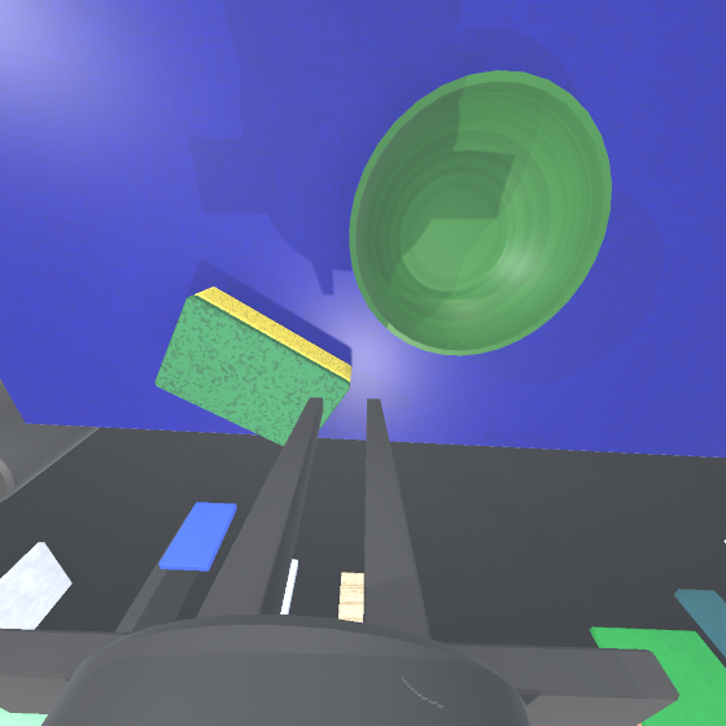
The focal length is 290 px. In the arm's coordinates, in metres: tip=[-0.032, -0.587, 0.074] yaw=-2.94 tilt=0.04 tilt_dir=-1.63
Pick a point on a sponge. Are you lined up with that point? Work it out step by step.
Sponge: pixel (248, 367)
Spot straight below the gripper: (351, 345)
Offset right in the image ≈ -0.061 m
Offset up in the image ≈ -0.003 m
Image right, in the arm's axes = (cos(yaw), sin(yaw)) = (cos(-2.94), sin(-2.94)) = (-0.980, -0.200)
Image up, in the arm's axes = (-sin(yaw), cos(yaw)) = (0.200, -0.980)
Move = offset right × image right + offset up × image up = -0.061 × (-0.980, -0.200) + (-0.003) × (0.200, -0.980) = (0.059, 0.015) m
Goal = tip + move = (-0.032, -0.587) + (0.059, 0.015) = (0.027, -0.572) m
Length of the move = √(0.059² + 0.015²) = 0.061 m
Lined up (within 0.02 m)? 0.061 ≥ 0.02, so no
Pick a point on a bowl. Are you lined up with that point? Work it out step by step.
Bowl: pixel (480, 213)
Spot straight below the gripper: (351, 345)
Offset right in the image ≈ 0.073 m
Offset up in the image ≈ 0.081 m
Image right, in the arm's axes = (cos(yaw), sin(yaw)) = (cos(-2.94), sin(-2.94)) = (-0.980, -0.200)
Image up, in the arm's axes = (-sin(yaw), cos(yaw)) = (0.200, -0.980)
Move = offset right × image right + offset up × image up = 0.073 × (-0.980, -0.200) + 0.081 × (0.200, -0.980) = (-0.055, -0.094) m
Goal = tip + move = (-0.032, -0.587) + (-0.055, -0.094) = (-0.087, -0.681) m
Length of the move = √((-0.055)² + (-0.094)²) = 0.109 m
Lined up (within 0.02 m)? 0.109 ≥ 0.02, so no
